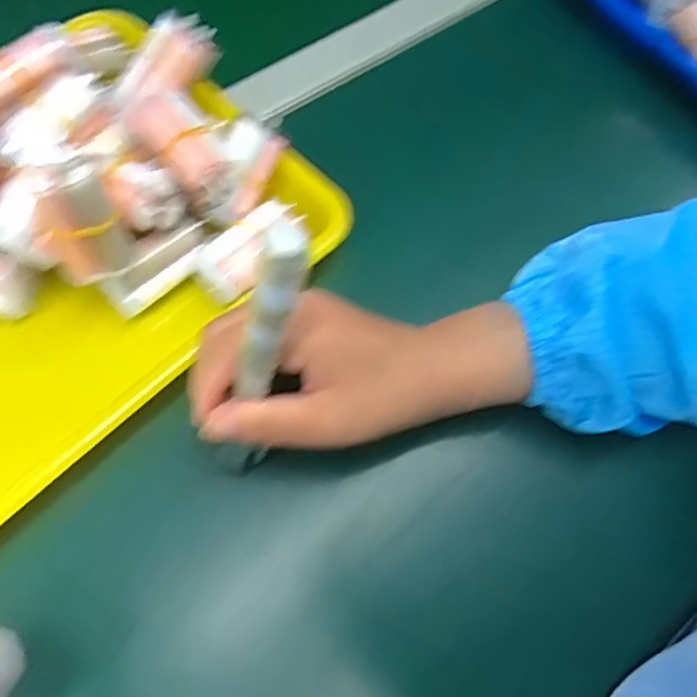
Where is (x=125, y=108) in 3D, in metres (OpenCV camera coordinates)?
(-0.124, -0.134, 0.350)

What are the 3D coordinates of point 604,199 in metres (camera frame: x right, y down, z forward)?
(0.242, -0.141, 0.590)

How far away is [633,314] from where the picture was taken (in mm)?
309

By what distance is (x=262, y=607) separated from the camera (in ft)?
1.280

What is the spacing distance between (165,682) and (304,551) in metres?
0.108

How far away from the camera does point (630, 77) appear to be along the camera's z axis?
48.9cm

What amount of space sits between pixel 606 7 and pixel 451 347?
348 millimetres

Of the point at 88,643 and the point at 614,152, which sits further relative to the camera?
the point at 614,152

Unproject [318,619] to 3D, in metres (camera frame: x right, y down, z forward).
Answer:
(-0.019, 0.168, 0.389)

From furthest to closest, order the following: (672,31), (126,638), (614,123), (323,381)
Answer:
(614,123) → (672,31) → (126,638) → (323,381)

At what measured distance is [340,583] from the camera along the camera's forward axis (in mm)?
393

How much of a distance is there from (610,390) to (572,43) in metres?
0.325

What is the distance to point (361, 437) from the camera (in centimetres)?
30.2

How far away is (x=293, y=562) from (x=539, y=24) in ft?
1.511

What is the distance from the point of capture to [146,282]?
354 mm

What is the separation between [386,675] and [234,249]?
26.9 cm

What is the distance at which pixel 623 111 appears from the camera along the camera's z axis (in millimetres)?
502

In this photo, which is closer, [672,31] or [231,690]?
[231,690]

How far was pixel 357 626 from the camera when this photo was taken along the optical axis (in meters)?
0.387

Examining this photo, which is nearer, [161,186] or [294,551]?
[161,186]

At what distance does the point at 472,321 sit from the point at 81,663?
0.291 m

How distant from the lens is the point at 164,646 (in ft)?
1.226

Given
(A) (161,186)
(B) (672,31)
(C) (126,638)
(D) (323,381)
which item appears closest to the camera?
(D) (323,381)
